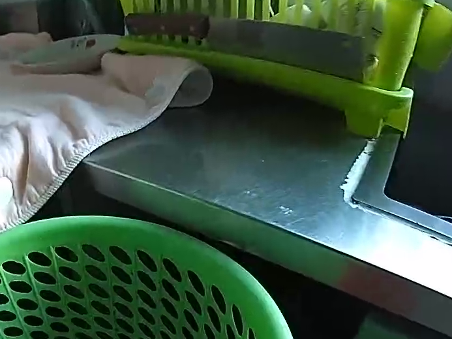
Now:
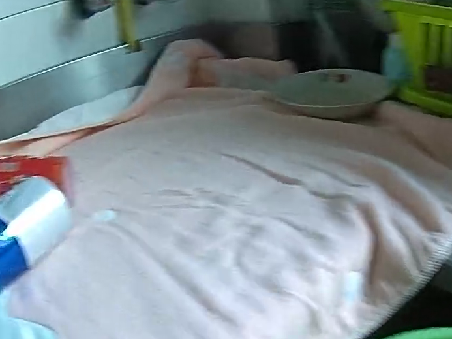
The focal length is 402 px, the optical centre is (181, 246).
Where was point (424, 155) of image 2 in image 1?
[115, 89]
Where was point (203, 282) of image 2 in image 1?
out of view
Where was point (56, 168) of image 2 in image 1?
out of view
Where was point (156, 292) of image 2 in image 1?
out of view
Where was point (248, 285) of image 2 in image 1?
out of view
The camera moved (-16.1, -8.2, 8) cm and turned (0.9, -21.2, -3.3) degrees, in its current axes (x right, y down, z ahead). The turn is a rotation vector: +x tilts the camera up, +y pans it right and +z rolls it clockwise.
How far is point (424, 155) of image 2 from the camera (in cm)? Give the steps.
Same point in image 1: (115, 89)
Lens distortion: too large to triangulate
Depth by eye ≈ 36.6 cm
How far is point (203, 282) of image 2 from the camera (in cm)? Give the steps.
Same point in image 1: out of view, so can't triangulate
Depth by eye ≈ 28.7 cm
